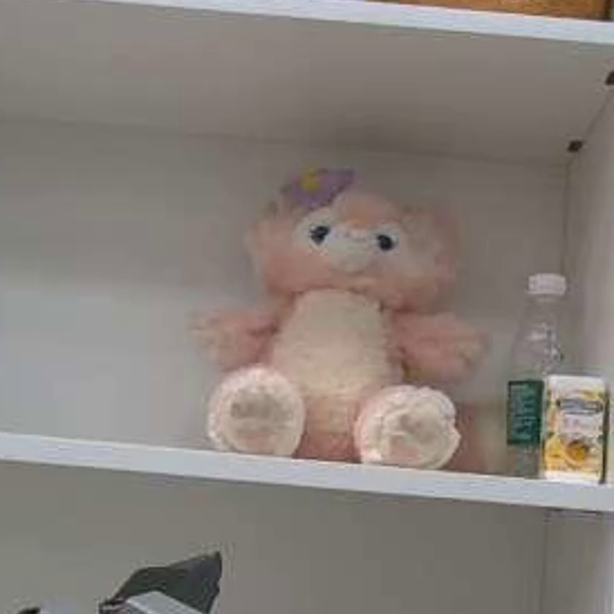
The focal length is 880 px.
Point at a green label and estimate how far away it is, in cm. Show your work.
Location: (525, 395)
Opposite edges: (525, 379), (525, 444)
Size in pixels = 444 - 379 = 65 px
True size ~ 5.4 cm
Depth = focal length * true size / size in pixels = 880 * 5.4 / 65 = 73.1 cm
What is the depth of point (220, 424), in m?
0.623
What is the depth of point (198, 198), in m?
0.869
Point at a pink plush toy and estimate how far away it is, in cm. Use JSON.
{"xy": [357, 267], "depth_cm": 73.9}
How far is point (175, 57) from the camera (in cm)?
72.1
